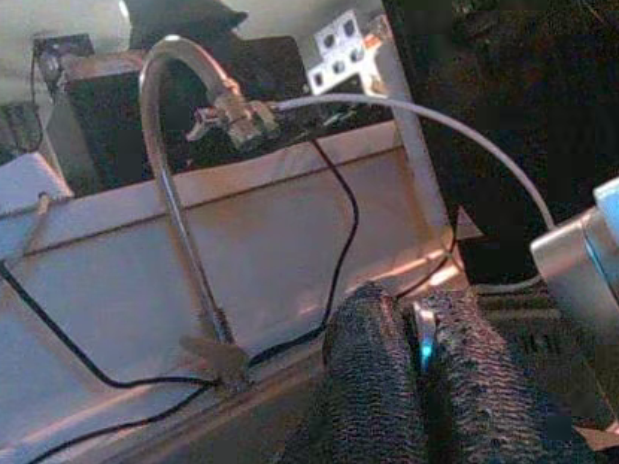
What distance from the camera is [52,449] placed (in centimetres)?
57.3

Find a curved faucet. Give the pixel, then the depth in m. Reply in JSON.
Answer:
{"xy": [170, 191], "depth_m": 0.612}

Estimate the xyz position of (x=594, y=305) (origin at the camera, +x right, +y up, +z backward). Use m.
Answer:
(0.047, -0.012, -0.095)

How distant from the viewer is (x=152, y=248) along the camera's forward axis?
644mm

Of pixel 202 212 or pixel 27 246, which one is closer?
pixel 27 246

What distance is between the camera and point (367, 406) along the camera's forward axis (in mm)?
64

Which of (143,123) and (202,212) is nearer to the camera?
(143,123)

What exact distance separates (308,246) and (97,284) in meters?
0.254

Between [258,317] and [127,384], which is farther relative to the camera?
[258,317]

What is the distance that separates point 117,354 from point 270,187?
0.840 feet

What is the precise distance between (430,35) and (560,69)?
15.9 cm

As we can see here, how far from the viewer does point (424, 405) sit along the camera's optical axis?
2.79 inches

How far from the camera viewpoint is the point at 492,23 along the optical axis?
605 millimetres

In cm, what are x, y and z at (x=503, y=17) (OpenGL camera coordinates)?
(19.3, 21.2, -59.5)

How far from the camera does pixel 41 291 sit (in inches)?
23.03

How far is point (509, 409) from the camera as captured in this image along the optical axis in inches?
2.51

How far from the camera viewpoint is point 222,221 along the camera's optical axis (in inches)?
27.34

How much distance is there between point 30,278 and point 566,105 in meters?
0.532
